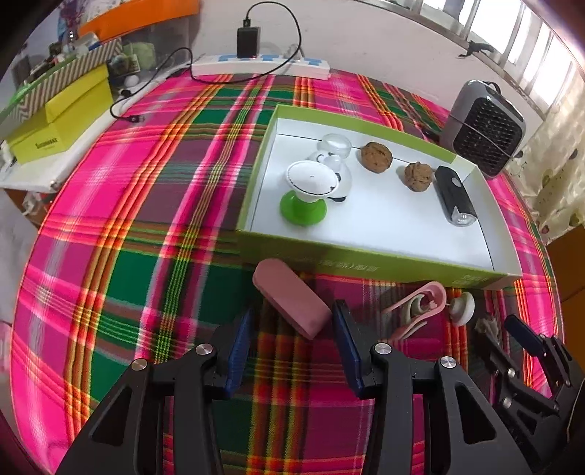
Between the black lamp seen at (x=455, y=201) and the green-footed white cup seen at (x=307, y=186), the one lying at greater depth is the black lamp.
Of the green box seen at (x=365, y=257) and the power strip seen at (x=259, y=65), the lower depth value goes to the green box.
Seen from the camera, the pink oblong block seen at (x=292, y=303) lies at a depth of 115 mm.
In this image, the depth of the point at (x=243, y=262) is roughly 138 mm.
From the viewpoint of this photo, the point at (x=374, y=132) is 188 mm away.
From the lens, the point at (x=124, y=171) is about 166 mm away.
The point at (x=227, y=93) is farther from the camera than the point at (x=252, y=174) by 127 mm.
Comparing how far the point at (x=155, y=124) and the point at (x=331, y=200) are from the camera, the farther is the point at (x=155, y=124).
